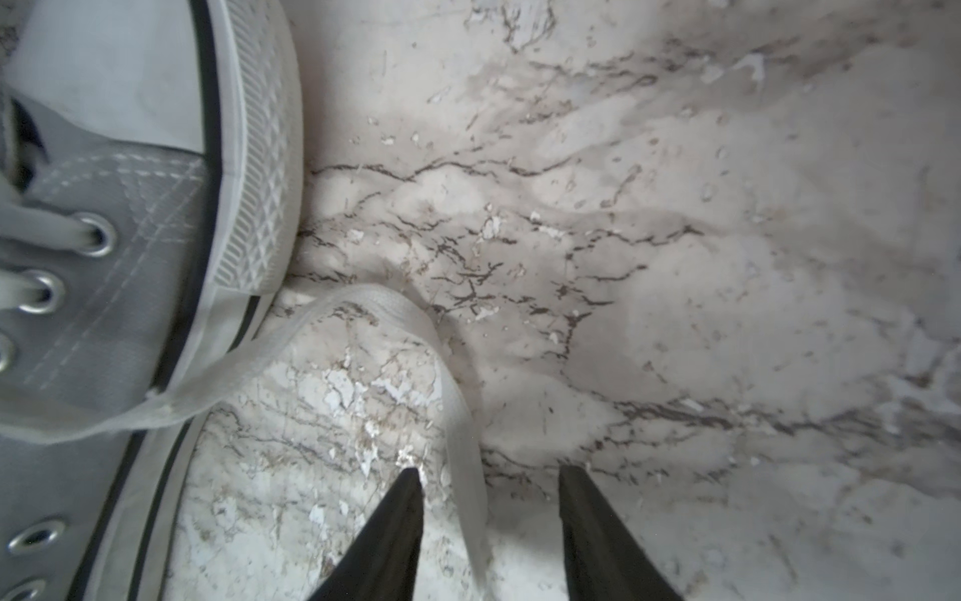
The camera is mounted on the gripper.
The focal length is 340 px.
- Does a leftward nudge carry the sole near column 248, row 32 away from the centre or toward the centre of the image?
- Away from the centre
- If y coordinates were measured upward from the bottom edge of the photo, which of the sole near column 248, row 32 or the shoe near column 151, row 132 would have the smaller y?
- The shoe
